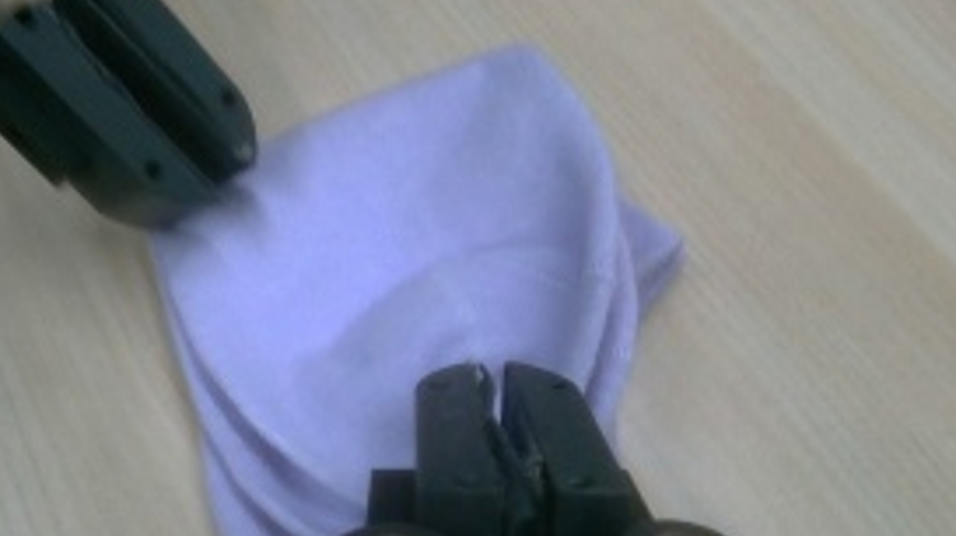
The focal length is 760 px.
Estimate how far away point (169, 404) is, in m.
0.15
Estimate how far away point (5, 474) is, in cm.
14.3
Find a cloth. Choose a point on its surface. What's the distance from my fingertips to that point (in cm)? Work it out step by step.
Where the fingertips would meet: pixel (479, 418), depth ≈ 11.2 cm
Cloth: pixel (428, 243), depth ≈ 14.3 cm
Forward = object depth − fingertip depth = 14.3 − 11.2 = 3.1 cm
Right of the fingertips ≈ -0.7 cm
Down from the fingertips ≈ -3.1 cm
Total distance = √(forward² + right² + down²) = √(3.1² + (-0.7)² + (-3.1)²) = 4.4 cm
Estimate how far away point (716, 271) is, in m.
0.16
